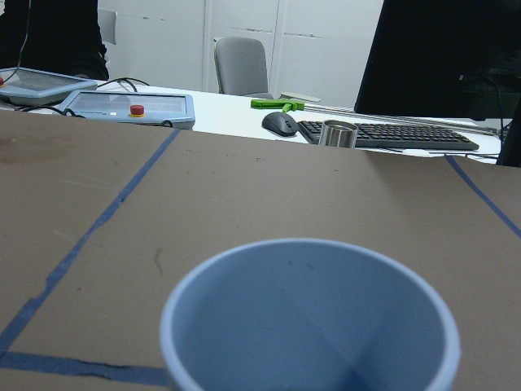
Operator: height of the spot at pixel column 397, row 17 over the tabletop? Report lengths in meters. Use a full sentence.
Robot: The spot at pixel column 397, row 17 is 0.179 m above the tabletop.
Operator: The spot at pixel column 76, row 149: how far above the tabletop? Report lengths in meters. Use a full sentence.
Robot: Measured up from the tabletop, the spot at pixel column 76, row 149 is at 0.000 m.
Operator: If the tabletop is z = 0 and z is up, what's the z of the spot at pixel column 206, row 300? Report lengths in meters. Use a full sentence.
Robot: The spot at pixel column 206, row 300 is 0.085 m above the tabletop.
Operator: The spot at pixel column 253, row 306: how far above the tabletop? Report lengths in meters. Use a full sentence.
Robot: The spot at pixel column 253, row 306 is 0.074 m above the tabletop.
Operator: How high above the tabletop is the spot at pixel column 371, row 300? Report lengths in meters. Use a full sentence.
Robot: Measured up from the tabletop, the spot at pixel column 371, row 300 is at 0.085 m.
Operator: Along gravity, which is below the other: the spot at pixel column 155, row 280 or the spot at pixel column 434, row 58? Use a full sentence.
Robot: Of the spot at pixel column 155, row 280 and the spot at pixel column 434, row 58, the spot at pixel column 155, row 280 is lower.
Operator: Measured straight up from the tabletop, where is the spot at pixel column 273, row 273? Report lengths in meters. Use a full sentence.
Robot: Relative to the tabletop, the height of the spot at pixel column 273, row 273 is 0.086 m.
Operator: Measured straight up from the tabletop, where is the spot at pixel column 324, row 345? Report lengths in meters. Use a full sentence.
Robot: The spot at pixel column 324, row 345 is 0.056 m above the tabletop.
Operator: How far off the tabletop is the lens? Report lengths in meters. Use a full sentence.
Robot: The camera is 0.186 m above the tabletop.
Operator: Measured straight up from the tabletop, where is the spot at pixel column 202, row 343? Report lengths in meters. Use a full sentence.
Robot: Measured up from the tabletop, the spot at pixel column 202, row 343 is at 0.072 m.
